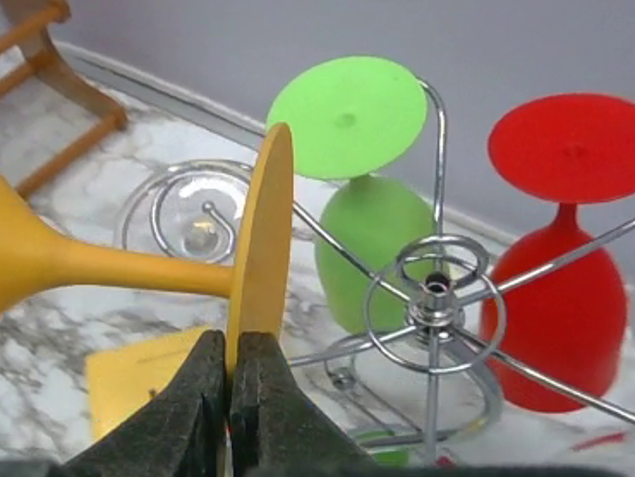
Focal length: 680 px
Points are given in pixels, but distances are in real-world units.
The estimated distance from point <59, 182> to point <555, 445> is 58 cm.
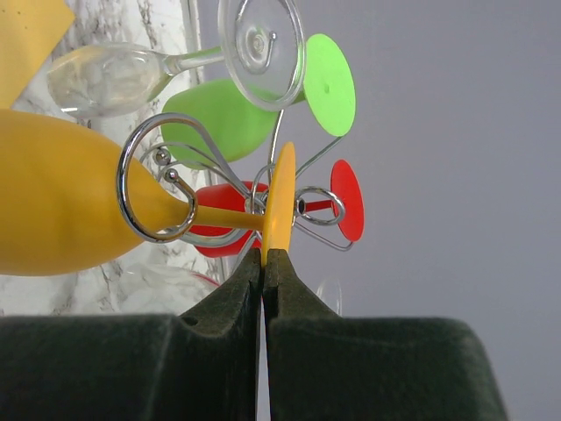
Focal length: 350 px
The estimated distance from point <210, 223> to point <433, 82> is 41 cm.
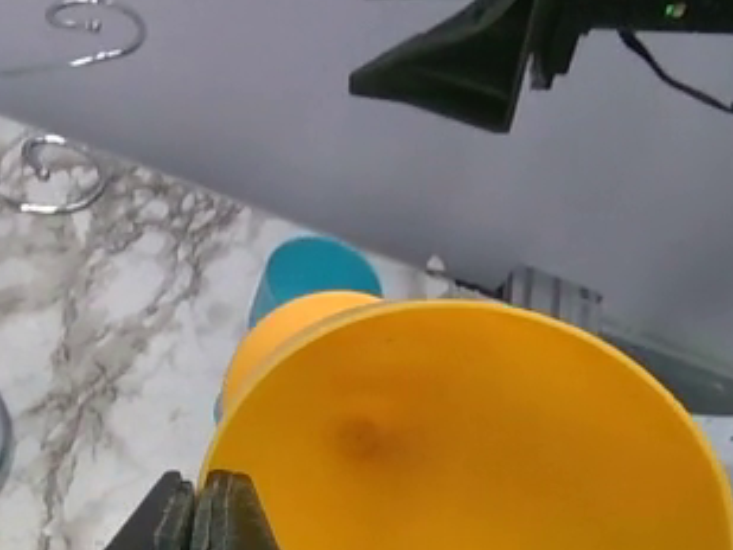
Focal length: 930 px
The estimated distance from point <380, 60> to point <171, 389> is 36 cm.
